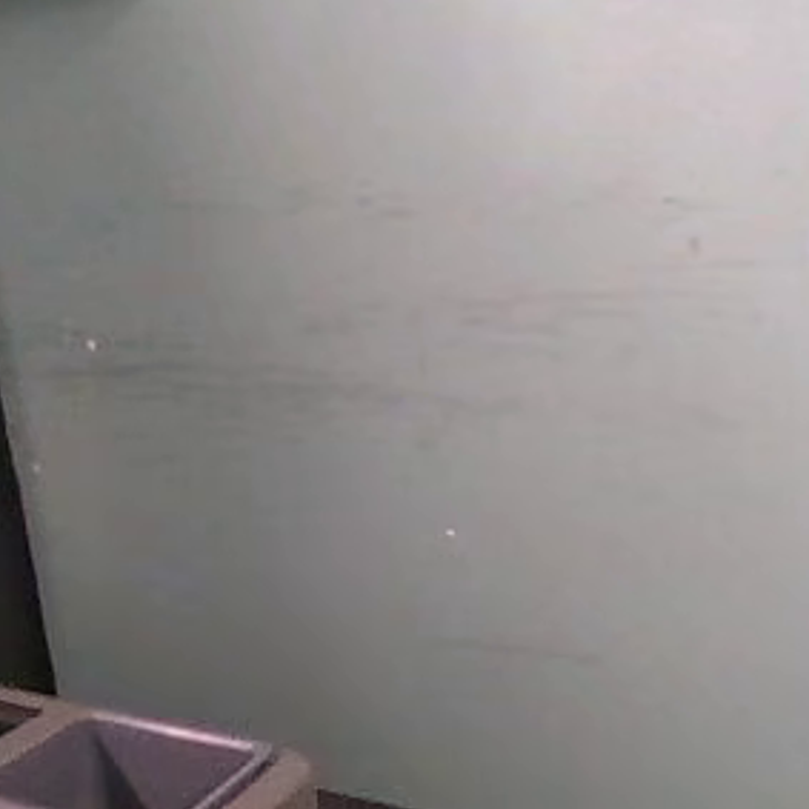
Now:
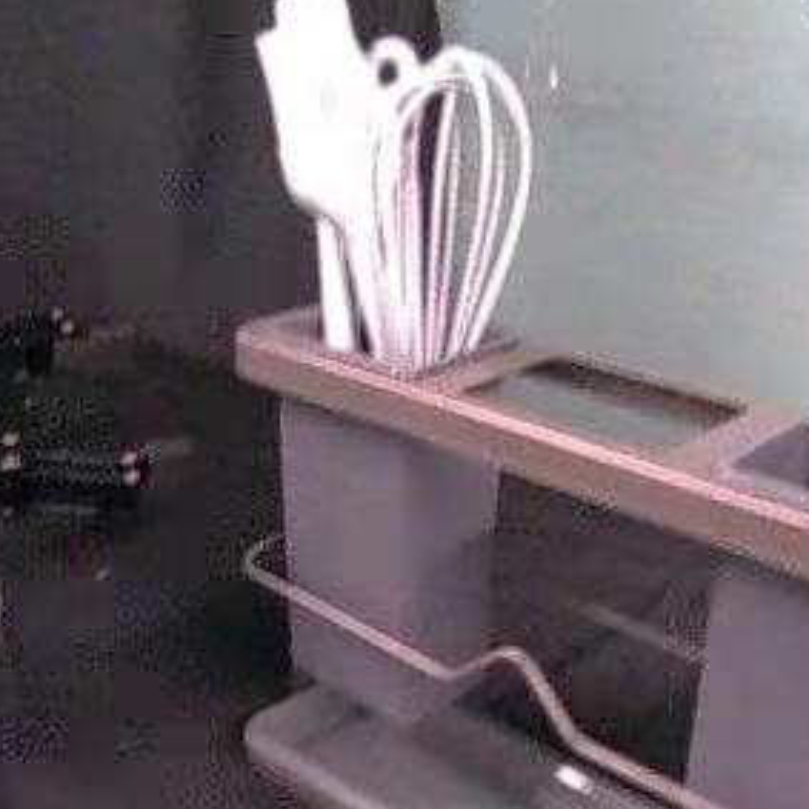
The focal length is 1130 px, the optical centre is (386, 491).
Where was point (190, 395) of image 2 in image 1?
out of view
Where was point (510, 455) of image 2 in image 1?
out of view
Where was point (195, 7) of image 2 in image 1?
out of view
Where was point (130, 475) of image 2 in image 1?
out of view
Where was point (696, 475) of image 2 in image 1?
out of view
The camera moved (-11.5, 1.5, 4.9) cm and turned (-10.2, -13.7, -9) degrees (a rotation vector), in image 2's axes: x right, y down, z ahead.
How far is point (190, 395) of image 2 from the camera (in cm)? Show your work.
In image 1: out of view, so can't triangulate
Depth: about 72.4 cm
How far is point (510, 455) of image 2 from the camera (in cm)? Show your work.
In image 1: out of view, so can't triangulate
Depth: about 28.1 cm
